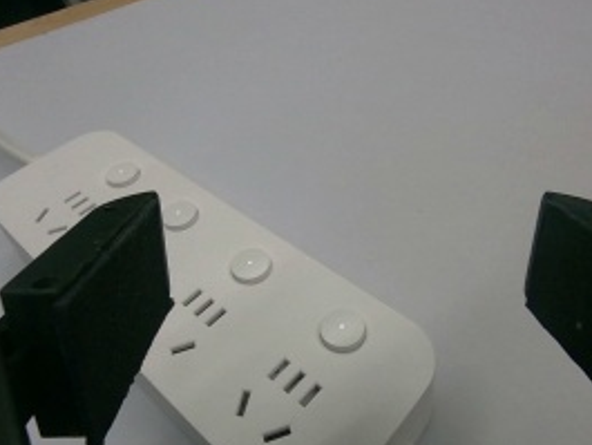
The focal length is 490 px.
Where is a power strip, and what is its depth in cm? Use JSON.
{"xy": [287, 370], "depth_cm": 14.9}
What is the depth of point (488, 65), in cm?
31.4
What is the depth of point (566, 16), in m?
0.352
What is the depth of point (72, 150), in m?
0.230
